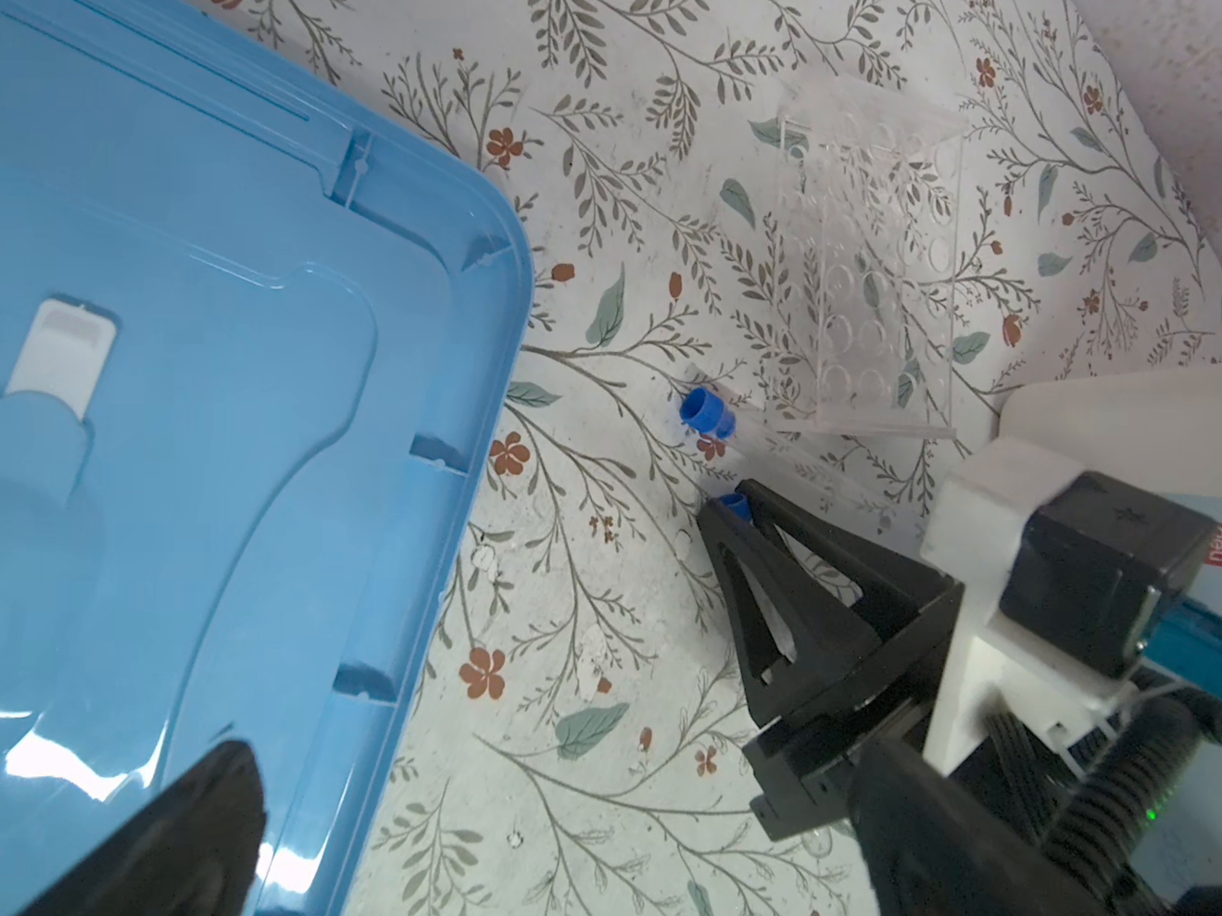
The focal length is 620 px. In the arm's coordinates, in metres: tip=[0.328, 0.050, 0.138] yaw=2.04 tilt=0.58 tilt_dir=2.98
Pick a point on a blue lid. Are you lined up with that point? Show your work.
Blue lid: at (128, 307)
Spot straight below the gripper: (425, 580)
Offset right in the image ≈ -0.085 m
Offset up in the image ≈ 0.082 m
Image right, in the arm's axes = (cos(yaw), sin(yaw)) = (cos(2.04), sin(2.04)) = (-0.452, 0.892)
Image up, in the arm's axes = (-sin(yaw), cos(yaw)) = (-0.892, -0.452)
Move = offset right * image right + offset up * image up = -0.085 * (-0.452, 0.892) + 0.082 * (-0.892, -0.452) = (-0.035, -0.113) m
Target = tip + move = (0.328, 0.050) + (-0.035, -0.113) = (0.293, -0.063) m
Length of the move = sqrt((-0.035)^2 + (-0.113)^2) = 0.118 m
Lined up (within 0.02 m)? 0.118 >= 0.02, so no
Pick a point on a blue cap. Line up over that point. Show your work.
Blue cap: at (708, 416)
Spot straight below the gripper: (425, 580)
Offset right in the image ≈ 0.113 m
Offset up in the image ≈ 0.052 m
Image right, in the arm's axes = (cos(yaw), sin(yaw)) = (cos(2.04), sin(2.04)) = (-0.452, 0.892)
Image up, in the arm's axes = (-sin(yaw), cos(yaw)) = (-0.892, -0.452)
Move = offset right * image right + offset up * image up = 0.113 * (-0.452, 0.892) + 0.052 * (-0.892, -0.452) = (-0.097, 0.077) m
Target = tip + move = (0.328, 0.050) + (-0.097, 0.077) = (0.231, 0.127) m
Length of the move = sqrt((-0.097)^2 + 0.077^2) = 0.124 m
Lined up before the move (within 0.02 m)? 0.124 >= 0.02, so no
